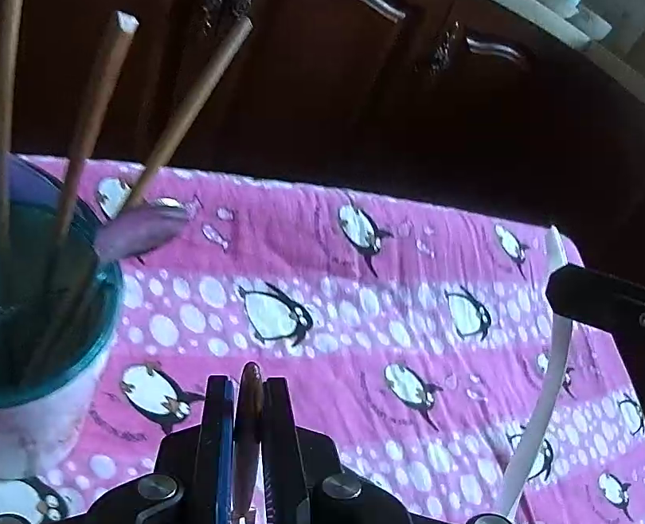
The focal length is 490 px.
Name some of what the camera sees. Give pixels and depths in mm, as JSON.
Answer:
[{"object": "pink penguin cloth", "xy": [409, 267], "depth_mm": 430}, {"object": "purple spoon", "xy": [142, 232], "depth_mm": 180}, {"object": "small fork", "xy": [248, 474], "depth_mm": 108}]

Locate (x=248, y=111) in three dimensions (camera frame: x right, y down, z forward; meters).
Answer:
(-0.124, -0.264, 0.828)

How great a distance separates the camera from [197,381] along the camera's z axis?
298 millimetres

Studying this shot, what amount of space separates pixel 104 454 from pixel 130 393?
0.04 metres

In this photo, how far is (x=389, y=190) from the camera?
108.9 centimetres

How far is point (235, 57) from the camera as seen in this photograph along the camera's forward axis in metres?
0.74

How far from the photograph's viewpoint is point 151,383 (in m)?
0.28

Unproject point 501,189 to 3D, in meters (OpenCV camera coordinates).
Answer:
(0.459, -0.184, 1.184)

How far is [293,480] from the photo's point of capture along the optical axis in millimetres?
81

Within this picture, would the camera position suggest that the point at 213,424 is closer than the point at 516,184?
Yes

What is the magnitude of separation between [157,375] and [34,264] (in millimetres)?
115

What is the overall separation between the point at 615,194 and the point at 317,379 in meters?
0.87

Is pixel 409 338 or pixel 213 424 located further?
pixel 409 338

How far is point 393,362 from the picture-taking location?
0.38 meters

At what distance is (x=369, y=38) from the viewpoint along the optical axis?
31.34 inches

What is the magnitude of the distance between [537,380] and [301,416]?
0.26 metres

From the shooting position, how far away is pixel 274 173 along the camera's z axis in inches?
37.44

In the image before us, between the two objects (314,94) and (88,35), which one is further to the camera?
(314,94)
